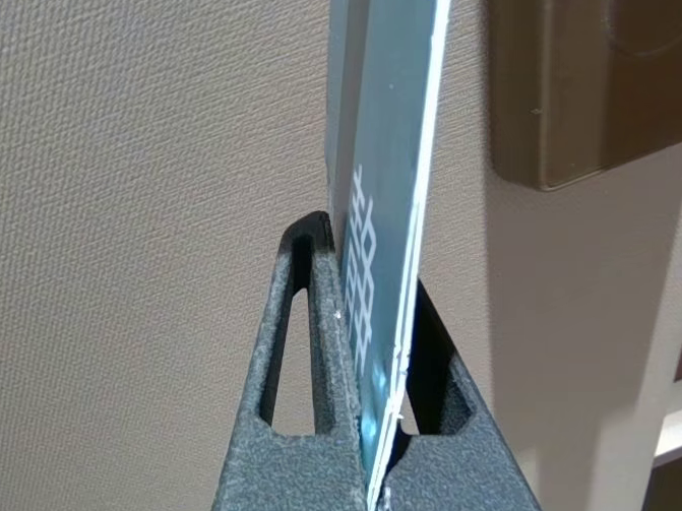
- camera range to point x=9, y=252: 17.9 centimeters
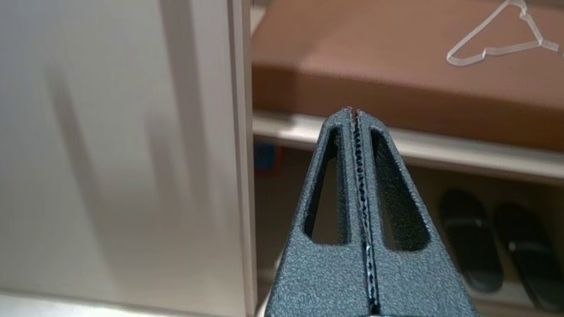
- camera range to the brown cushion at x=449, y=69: 62.1 centimeters
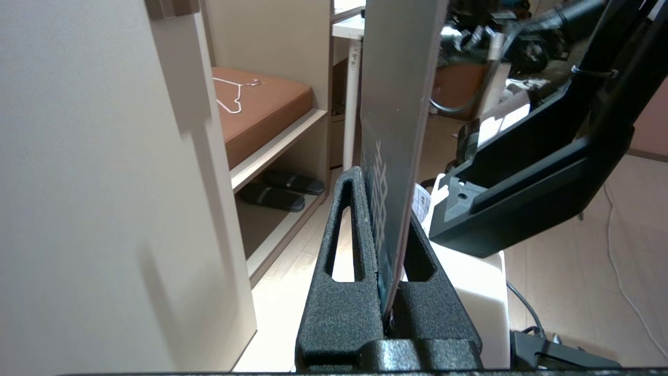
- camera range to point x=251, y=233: 128.4 centimeters
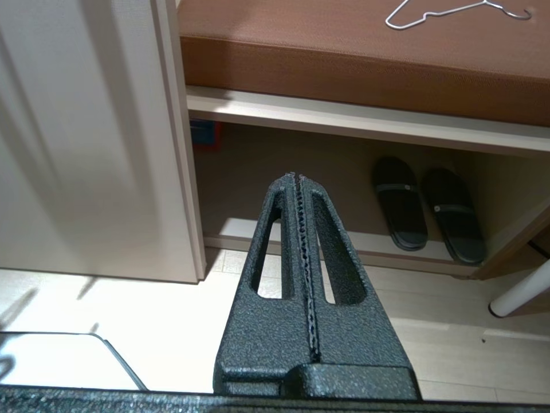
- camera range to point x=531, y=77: 55.3 centimeters
